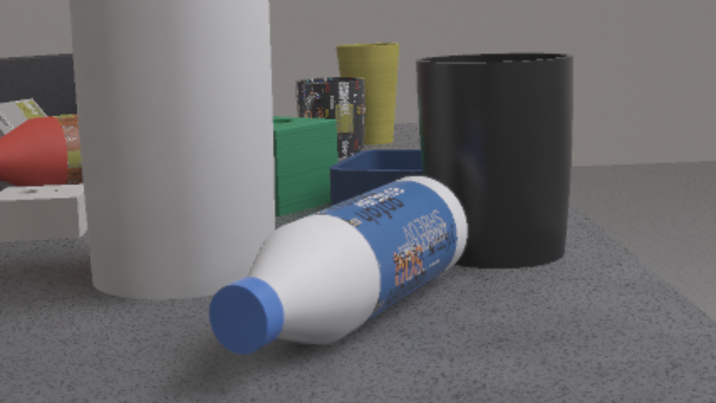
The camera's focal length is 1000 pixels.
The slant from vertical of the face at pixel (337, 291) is 6°.
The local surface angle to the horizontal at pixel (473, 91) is 89°.
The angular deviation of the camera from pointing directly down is 79°.
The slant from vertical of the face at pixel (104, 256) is 2°.
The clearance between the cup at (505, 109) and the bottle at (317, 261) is 0.02 m.
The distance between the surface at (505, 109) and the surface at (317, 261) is 0.18 m.
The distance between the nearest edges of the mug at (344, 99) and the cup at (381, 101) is 0.02 m.
